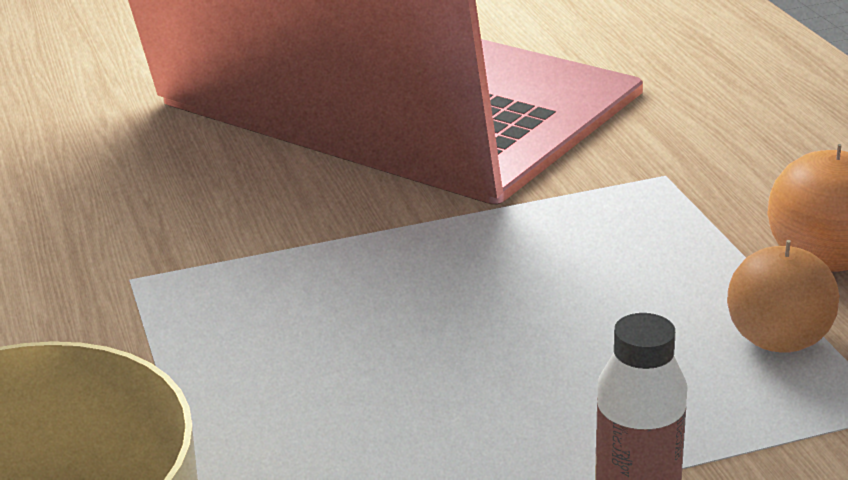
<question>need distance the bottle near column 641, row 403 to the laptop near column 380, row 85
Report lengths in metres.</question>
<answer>Around 0.397 meters.</answer>
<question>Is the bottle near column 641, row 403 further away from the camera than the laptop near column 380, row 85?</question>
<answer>No.</answer>
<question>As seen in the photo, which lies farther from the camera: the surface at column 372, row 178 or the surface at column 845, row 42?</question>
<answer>The surface at column 845, row 42.</answer>
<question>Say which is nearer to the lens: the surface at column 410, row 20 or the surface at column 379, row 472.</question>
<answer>The surface at column 379, row 472.</answer>
